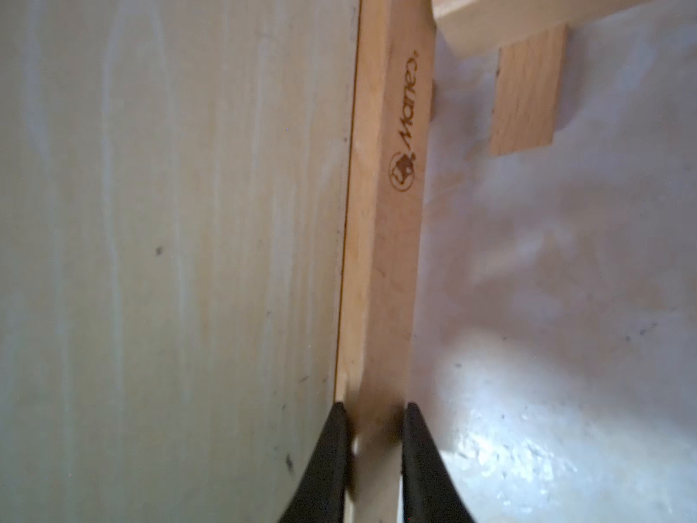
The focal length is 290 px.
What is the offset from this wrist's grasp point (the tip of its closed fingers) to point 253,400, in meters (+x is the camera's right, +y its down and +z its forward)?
(-0.035, -0.010, -0.004)

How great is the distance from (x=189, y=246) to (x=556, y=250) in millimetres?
119

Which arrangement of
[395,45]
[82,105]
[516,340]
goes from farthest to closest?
[516,340] → [395,45] → [82,105]

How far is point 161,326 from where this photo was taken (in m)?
0.071

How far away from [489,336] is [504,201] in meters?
0.052

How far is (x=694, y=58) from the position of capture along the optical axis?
80 mm

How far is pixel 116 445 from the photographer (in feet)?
0.226

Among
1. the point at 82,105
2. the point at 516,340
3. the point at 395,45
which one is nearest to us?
the point at 82,105

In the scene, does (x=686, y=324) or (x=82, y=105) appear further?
(x=686, y=324)

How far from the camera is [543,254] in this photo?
0.106m

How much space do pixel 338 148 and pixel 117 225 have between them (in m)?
0.062

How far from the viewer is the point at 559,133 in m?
0.101

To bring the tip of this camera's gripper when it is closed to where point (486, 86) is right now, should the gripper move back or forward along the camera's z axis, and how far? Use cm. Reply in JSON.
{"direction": "forward", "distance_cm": 1.8}

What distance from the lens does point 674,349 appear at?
8.7 centimetres

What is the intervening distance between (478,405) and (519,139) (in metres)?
0.099

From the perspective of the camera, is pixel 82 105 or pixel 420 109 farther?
pixel 420 109

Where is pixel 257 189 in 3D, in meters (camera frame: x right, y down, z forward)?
(-0.025, -0.019, 0.082)

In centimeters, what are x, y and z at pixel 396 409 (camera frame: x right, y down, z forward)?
(1.5, 4.2, 8.9)

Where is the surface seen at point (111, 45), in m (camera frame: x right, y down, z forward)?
(-0.045, -0.039, 0.058)

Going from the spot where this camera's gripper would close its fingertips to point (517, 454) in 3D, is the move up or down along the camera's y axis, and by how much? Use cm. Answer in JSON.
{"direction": "down", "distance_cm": 2.3}

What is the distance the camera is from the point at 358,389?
8.2 cm

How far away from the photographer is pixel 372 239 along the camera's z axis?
81 millimetres

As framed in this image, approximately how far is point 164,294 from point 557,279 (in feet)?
0.406

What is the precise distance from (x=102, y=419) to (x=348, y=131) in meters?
0.095

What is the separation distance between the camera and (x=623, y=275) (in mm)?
93

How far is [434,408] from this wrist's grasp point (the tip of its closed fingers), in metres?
0.053

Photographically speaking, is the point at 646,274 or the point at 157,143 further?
the point at 646,274
